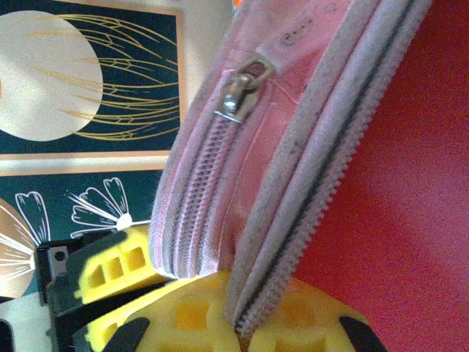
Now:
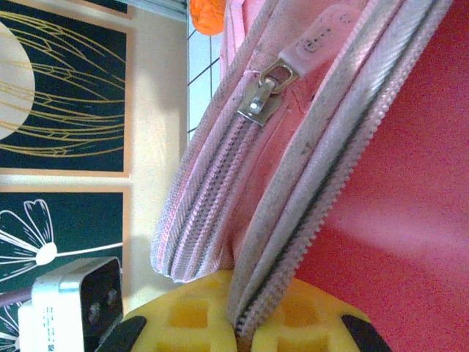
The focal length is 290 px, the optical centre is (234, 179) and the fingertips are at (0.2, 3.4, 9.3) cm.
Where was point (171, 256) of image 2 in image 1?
[169, 258]
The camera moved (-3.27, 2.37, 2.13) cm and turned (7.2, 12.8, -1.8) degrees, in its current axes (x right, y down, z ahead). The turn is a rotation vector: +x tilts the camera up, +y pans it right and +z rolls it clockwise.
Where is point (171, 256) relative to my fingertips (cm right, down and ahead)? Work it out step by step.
Match in image 1: (169, 258)
Lens distortion: small
Without the rotation = (169, 258) rotated by (-7.2, -12.8, 1.8) degrees = (88, 304)
Parallax in x = 88 - 171 = -83 px
Pixels from centre = 88 - 234 = -146 px
Depth = (focal length × move right - pixels from centre × move ahead) / parallax = (290 × (-3.27) - (-146) × 2.13) / (-83) = (-948.3 - (-310.98)) / (-83) = -637.32 / (-83) = 7.7 cm
Right of the camera = (x - centre x) × depth / focal length = (171 - 234) × 7.7 / 290 = -1.7 cm
Down from the camera = (y - centre y) × depth / focal length = (256 - 179) × 7.7 / 290 = 2.0 cm
From the fingertips = (right, down, depth) - fingertips = (-1.7, 2.0, 7.7) - (0.2, 3.4, 9.3) = (-1.9, -1.4, -1.6) cm
Between the fingers? no
